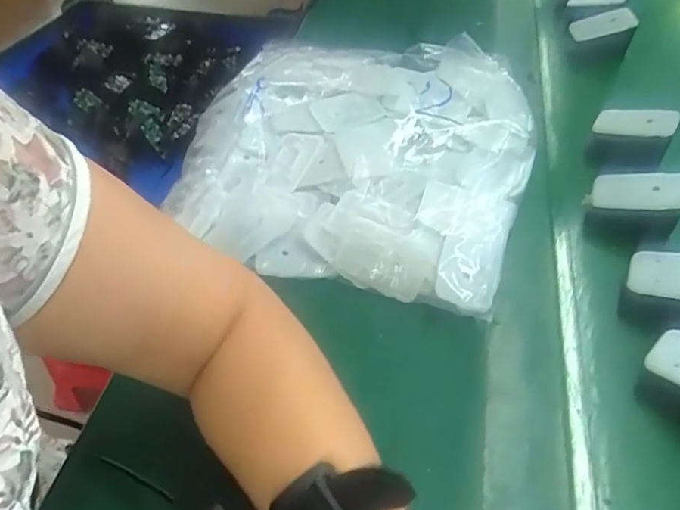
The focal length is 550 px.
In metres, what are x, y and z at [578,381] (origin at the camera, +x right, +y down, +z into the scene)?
(0.158, 0.084, 0.367)

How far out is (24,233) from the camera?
201 millimetres

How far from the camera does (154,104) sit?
826 mm

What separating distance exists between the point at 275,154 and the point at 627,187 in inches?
11.40

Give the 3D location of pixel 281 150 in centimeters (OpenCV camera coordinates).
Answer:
(-5.0, -8.9, 47.3)

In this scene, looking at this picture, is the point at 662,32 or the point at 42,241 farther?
the point at 662,32

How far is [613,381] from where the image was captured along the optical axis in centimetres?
36.2

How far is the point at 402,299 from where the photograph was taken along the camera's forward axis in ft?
1.310

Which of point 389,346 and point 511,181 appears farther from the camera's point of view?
point 511,181

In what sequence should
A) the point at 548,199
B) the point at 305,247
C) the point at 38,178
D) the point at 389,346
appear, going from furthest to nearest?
the point at 548,199 > the point at 305,247 > the point at 389,346 > the point at 38,178

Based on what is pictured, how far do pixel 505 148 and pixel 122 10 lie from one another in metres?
0.767

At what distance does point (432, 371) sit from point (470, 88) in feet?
0.934

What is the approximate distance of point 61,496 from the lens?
0.328m

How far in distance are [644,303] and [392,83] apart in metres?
0.300

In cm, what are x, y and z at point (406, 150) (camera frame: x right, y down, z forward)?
(5.6, -8.7, 45.9)

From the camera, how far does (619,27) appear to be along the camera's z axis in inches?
22.41

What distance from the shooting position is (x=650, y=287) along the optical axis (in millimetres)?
384

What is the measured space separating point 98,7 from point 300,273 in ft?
2.504

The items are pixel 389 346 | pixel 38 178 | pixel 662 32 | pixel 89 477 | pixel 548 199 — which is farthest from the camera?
pixel 662 32

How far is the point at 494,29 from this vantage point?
856 mm

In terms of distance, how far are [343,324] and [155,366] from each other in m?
0.147

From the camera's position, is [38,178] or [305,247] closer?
[38,178]

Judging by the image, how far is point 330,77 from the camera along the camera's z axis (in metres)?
0.527
